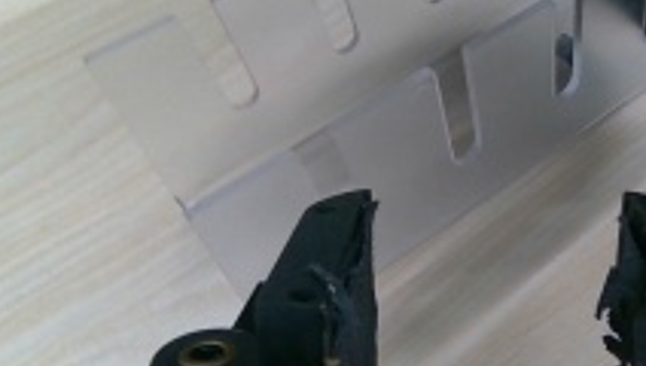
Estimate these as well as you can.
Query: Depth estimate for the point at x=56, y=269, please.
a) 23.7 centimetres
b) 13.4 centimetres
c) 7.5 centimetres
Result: a
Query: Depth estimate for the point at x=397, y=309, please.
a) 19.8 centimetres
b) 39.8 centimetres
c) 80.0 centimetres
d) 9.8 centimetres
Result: a
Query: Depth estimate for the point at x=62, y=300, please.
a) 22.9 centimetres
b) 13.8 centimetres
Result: a
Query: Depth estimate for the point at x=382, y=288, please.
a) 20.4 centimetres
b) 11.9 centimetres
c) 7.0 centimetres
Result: a
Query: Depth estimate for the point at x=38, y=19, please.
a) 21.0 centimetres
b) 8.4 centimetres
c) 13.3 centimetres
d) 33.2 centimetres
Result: d
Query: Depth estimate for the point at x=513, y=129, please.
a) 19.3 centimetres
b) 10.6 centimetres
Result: a
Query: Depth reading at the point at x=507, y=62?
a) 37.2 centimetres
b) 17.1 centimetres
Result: b
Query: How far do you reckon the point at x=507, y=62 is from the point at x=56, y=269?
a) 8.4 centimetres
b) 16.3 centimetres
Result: b
